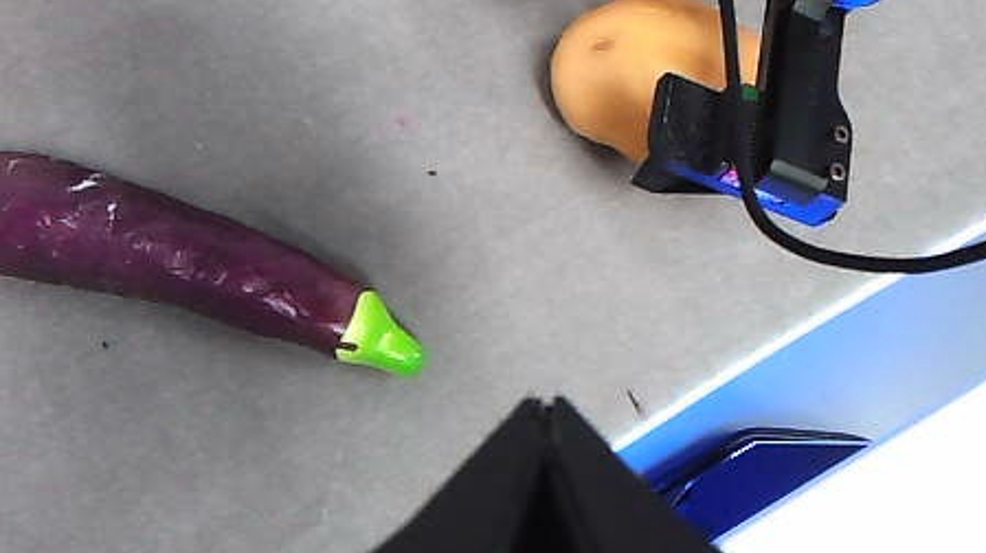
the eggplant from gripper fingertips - 23.1 cm.
